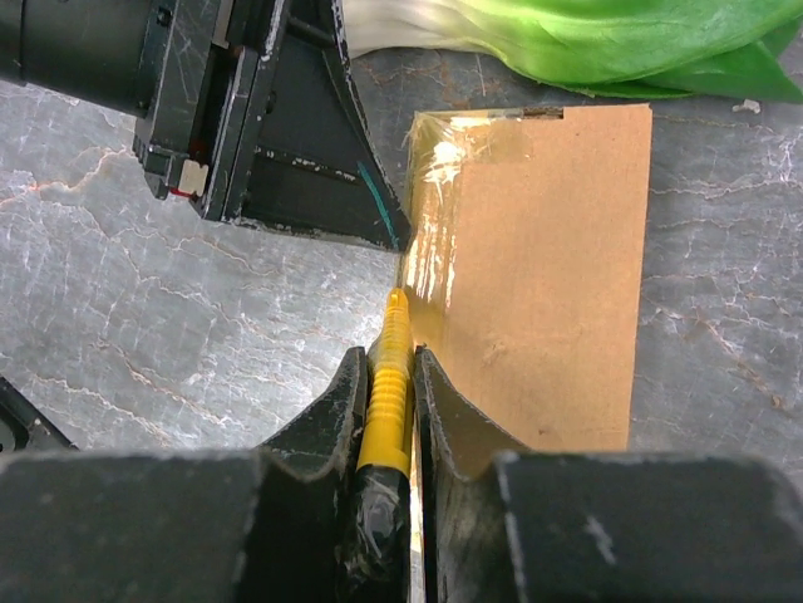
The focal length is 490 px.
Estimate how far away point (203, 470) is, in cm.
3.4
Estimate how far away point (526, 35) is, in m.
0.198
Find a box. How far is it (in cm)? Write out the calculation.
Pixel: (520, 270)
Edges: (401, 262), (639, 281)
Size in the image = √((639 − 401)² + (281 − 262)²) = 239 px
True size ≈ 9.2 cm
Distance = focal length × true size ÷ size in the image = 490 × 9.2 ÷ 239 = 18.9 cm
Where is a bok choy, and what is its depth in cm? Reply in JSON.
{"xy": [636, 49], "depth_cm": 17.7}
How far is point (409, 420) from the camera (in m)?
0.108
